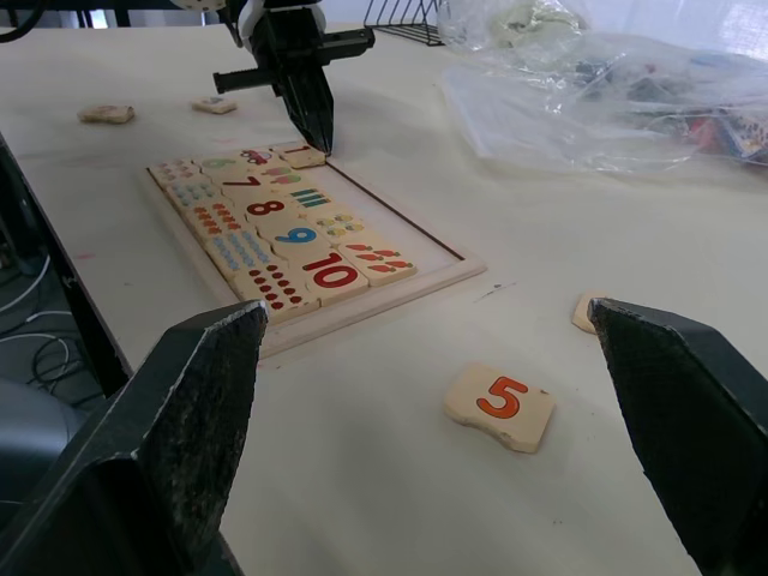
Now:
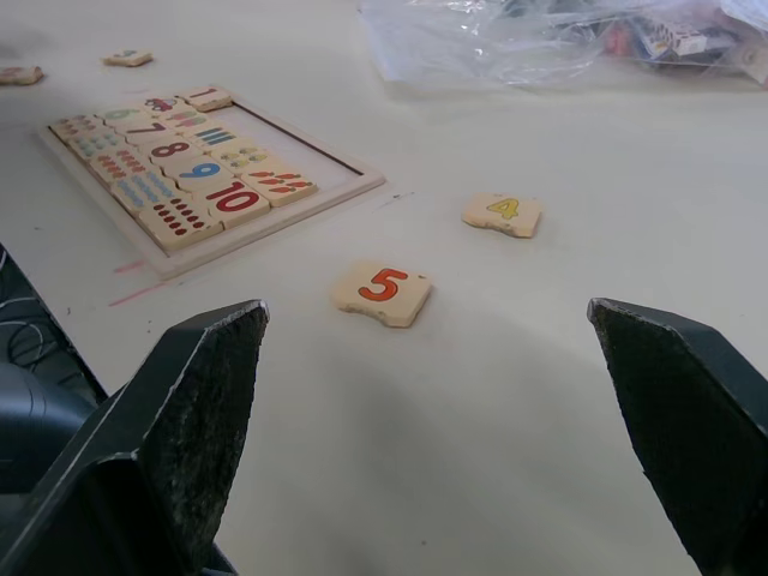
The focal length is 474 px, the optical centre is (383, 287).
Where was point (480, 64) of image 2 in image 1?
[572, 148]
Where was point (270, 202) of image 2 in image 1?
[369, 281]
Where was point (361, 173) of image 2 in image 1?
[462, 257]
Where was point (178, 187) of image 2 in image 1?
[273, 252]
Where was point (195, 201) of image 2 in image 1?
[291, 270]
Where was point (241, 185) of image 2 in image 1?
[339, 257]
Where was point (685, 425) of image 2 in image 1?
on the gripper
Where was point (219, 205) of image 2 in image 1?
[316, 279]
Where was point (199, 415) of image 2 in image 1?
on the gripper
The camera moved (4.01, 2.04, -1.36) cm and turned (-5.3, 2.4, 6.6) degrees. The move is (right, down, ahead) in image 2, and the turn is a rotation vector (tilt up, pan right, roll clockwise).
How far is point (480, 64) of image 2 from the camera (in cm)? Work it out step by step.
In image 1: (572, 148)
Lens distortion: small
With the camera's turn undone = (572, 148) rotated by (5.3, -2.4, -6.6) degrees = (535, 81)
Disparity in x = 535 - 480 = 55 px
Pixels from centre = 535 - 383 = 152 px
Depth = (focal length * move right - pixels from centre * move ahead) / disparity = (474 * 4.01 - 152 * (-1.36)) / 55 = (1900.74 - (-206.72)) / 55 = 2107.46 / 55 = 38.3 cm
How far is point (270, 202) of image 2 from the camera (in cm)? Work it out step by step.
In image 1: (369, 281)
Lens distortion: small
With the camera's turn undone = (369, 281) rotated by (5.3, -2.4, -6.6) degrees = (346, 240)
Disparity in x = 346 - 270 = 76 px
Pixels from centre = 346 - 383 = -37 px
Depth = (focal length * move right - pixels from centre * move ahead) / disparity = (474 * 4.01 - (-37) * (-1.36)) / 76 = (1900.74 - 50.32) / 76 = 1850.42 / 76 = 24.3 cm
